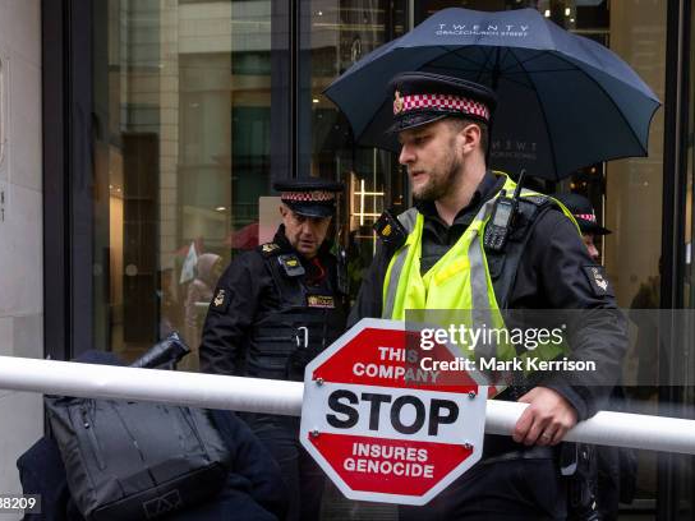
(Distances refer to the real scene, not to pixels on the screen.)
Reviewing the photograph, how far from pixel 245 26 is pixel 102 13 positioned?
91 cm

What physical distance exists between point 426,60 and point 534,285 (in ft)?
5.37

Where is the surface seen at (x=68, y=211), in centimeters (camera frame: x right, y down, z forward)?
(-169, -30, 483)

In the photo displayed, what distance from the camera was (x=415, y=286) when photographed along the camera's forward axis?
213cm

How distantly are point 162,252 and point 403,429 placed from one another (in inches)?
149

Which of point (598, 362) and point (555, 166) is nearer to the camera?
point (598, 362)

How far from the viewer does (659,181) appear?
4.97 meters

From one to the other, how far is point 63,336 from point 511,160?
2.94m

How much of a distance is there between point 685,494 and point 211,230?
3.29 metres

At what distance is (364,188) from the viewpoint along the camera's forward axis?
17.2ft

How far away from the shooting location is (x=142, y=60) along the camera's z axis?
5307 millimetres

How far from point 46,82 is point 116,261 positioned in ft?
3.91

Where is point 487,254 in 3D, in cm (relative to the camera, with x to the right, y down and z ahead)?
(36, -1, 209)

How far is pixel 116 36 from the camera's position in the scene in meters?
5.19

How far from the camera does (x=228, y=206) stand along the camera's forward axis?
5.31 meters

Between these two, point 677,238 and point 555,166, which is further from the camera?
point 677,238

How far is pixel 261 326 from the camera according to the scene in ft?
12.4

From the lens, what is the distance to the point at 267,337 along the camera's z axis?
377cm

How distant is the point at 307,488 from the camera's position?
3543 millimetres

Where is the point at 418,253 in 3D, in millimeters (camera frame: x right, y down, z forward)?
(197, -20, 2232)

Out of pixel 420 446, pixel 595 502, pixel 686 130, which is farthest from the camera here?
pixel 686 130

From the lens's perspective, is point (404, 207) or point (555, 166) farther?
point (404, 207)

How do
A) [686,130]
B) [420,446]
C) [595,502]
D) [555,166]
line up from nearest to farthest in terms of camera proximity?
[420,446], [595,502], [555,166], [686,130]
